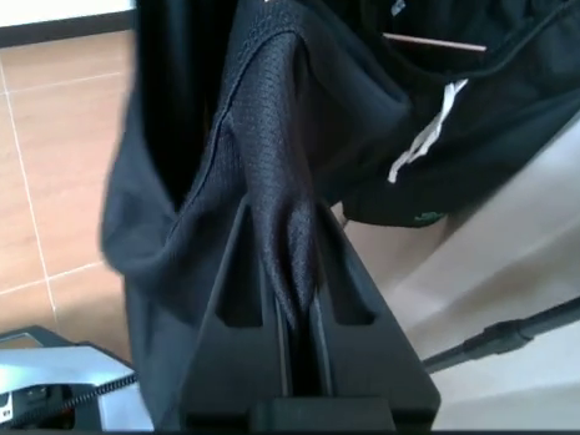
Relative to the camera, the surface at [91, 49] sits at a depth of 59 in.
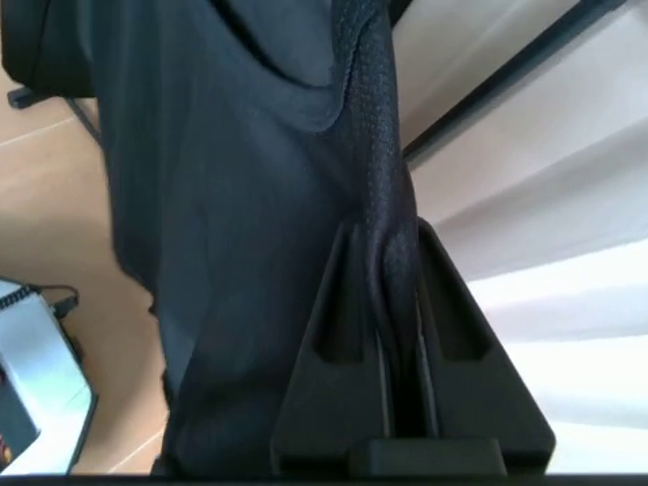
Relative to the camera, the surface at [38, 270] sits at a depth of 44 in.
